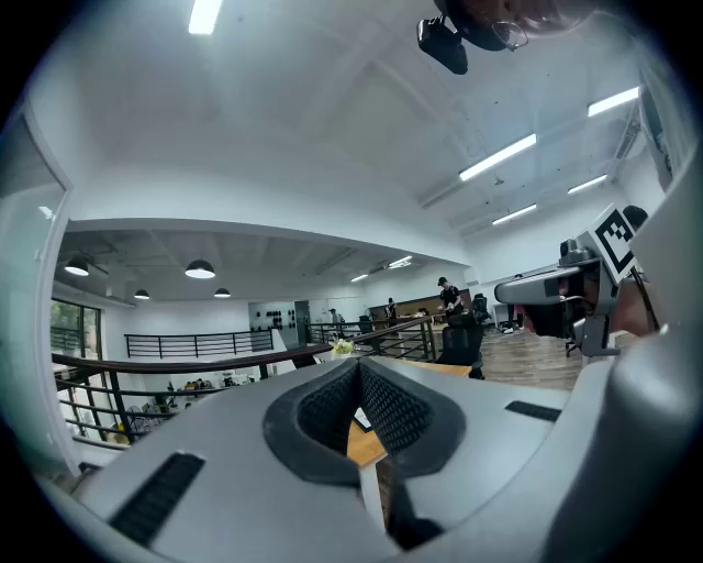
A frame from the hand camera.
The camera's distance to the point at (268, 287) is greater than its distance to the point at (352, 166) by 390 cm.
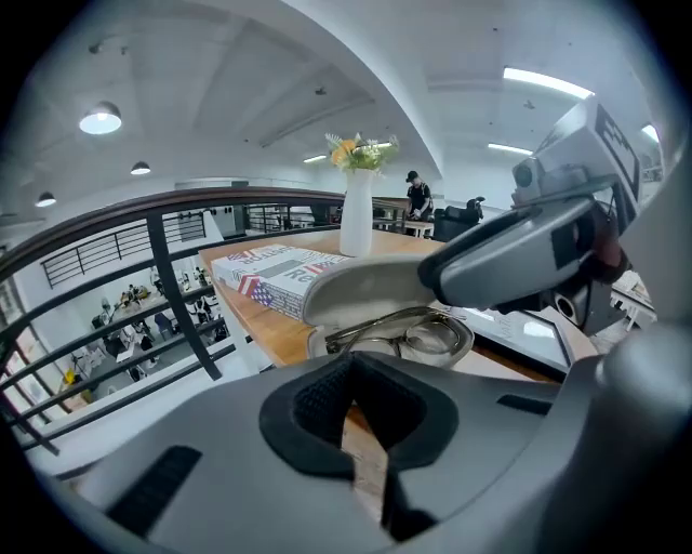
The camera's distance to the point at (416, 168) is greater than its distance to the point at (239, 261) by 459 cm.
